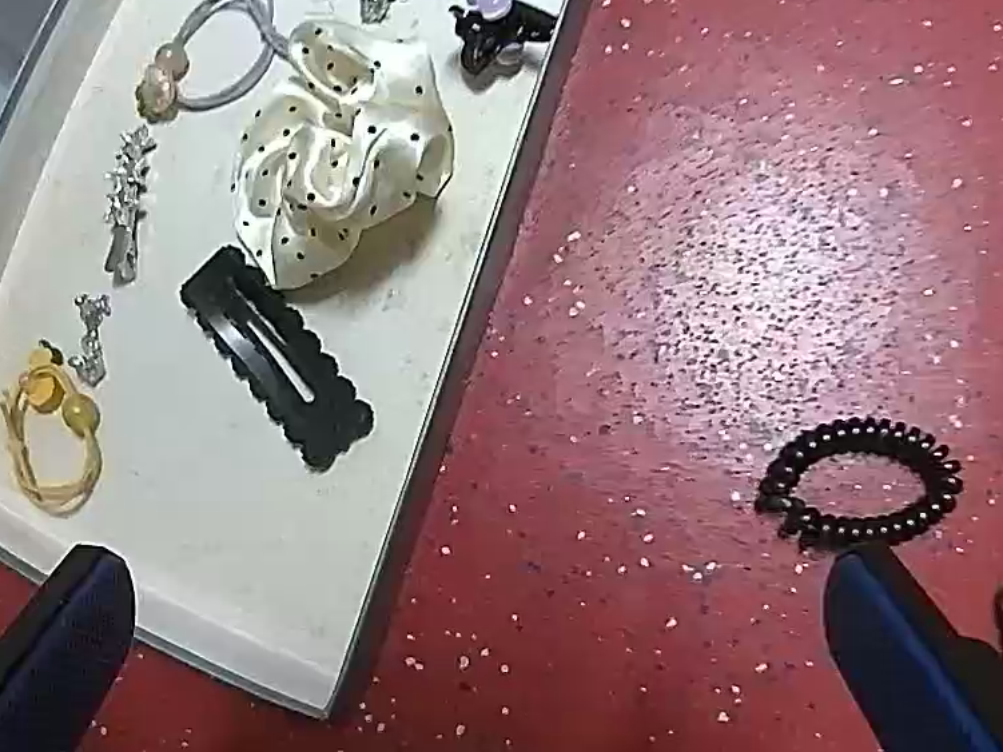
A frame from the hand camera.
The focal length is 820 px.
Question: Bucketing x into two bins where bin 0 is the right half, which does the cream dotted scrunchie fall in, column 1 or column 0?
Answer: Column 1

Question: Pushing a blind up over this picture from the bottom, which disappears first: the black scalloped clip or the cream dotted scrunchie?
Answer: The black scalloped clip

